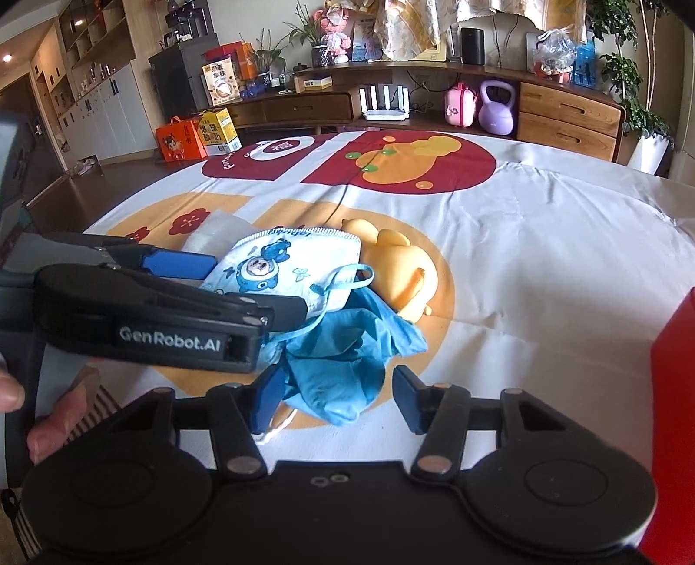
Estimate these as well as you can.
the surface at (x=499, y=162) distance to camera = 35 cm.
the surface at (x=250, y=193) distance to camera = 37 cm.
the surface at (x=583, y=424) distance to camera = 13 cm.
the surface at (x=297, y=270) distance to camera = 20 cm.
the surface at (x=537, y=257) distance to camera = 23 cm.
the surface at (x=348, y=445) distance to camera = 15 cm.
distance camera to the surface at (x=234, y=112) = 179 cm.
